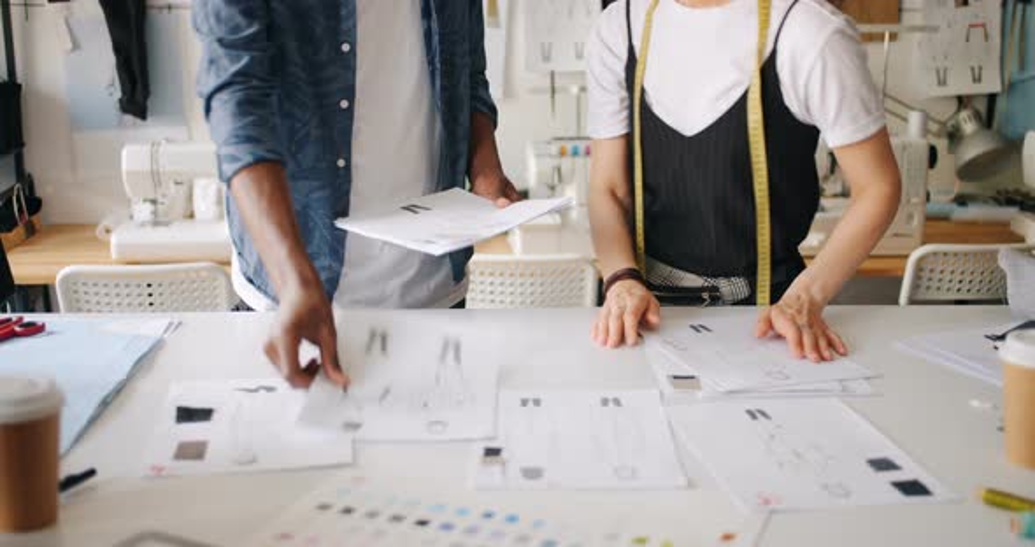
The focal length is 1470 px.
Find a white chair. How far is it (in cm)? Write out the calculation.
Pixel: (144, 290)
Edges: (58, 290), (232, 288)
Apparent size = sqrt((232 - 58)**2 + (290 - 288)**2) = 174 px
Physical size ~ 33.2 cm
Depth = focal length * physical size / apparent size = 1470 * 33.2 / 174 = 280.5 cm
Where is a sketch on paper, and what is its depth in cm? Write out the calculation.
Pixel: (802, 454)
Edges: (672, 426), (953, 497)
Apparent size = sqrt((953 - 672)**2 + (497 - 426)**2) = 290 px
Physical size ~ 32.5 cm
Depth = focal length * physical size / apparent size = 1470 * 32.5 / 290 = 164.7 cm
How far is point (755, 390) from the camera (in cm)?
182.3
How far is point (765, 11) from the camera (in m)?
2.127
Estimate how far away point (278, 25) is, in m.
2.026
